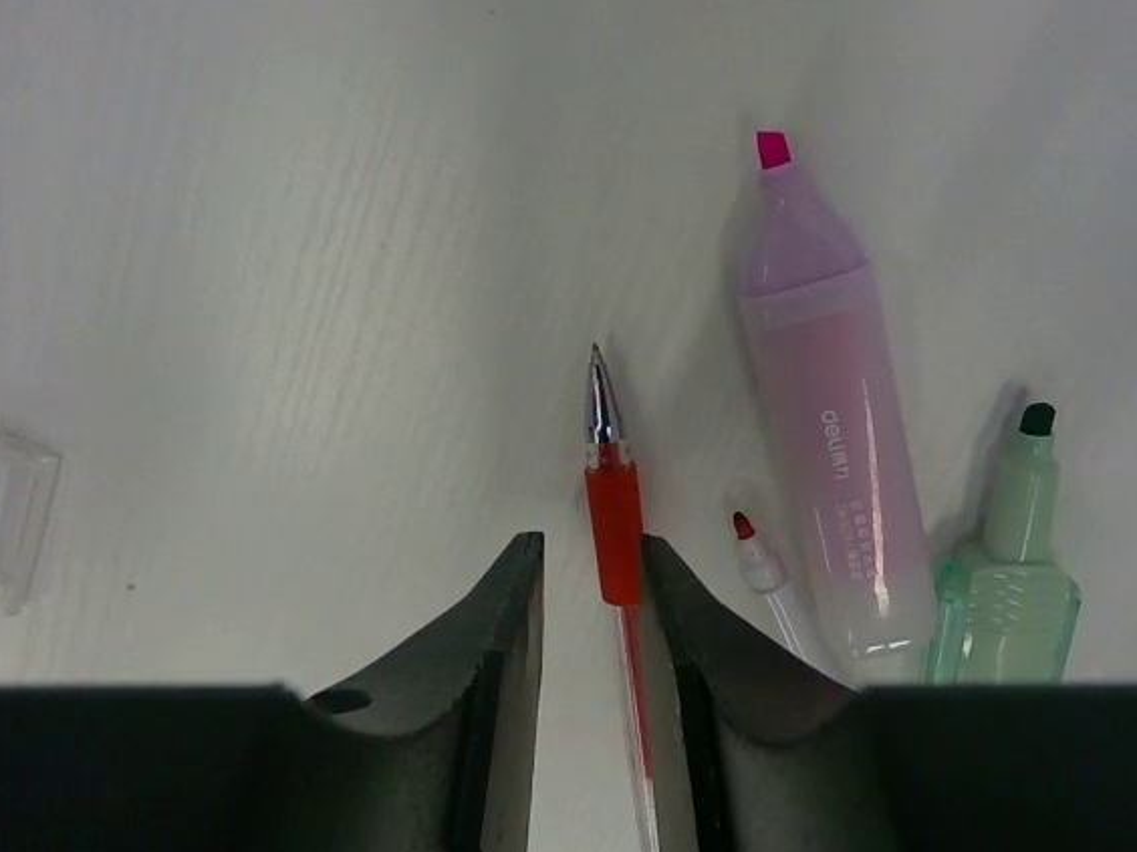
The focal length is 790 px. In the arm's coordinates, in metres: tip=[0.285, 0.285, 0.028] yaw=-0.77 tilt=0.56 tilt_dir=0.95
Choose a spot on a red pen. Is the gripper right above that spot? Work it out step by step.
Red pen: pixel (611, 468)
Going straight down, the gripper lands at: (595, 531)
Offset right in the picture ≈ 0.003 m
Offset up in the picture ≈ 0.014 m
Picture right, in the arm's axes = (cos(yaw), sin(yaw)) = (cos(-0.77), sin(-0.77)) = (0.718, -0.696)
Picture up, in the arm's axes = (-sin(yaw), cos(yaw)) = (0.696, 0.718)
Move = offset right × picture right + offset up × picture up = 0.003 × (0.718, -0.696) + 0.014 × (0.696, 0.718) = (0.012, 0.008) m
Goal = tip + move = (0.285, 0.285) + (0.012, 0.008) = (0.297, 0.293) m
Length of the move = √(0.012² + 0.008²) = 0.014 m
Lined up (within 0.02 m)? 0.014 < 0.02, so yes
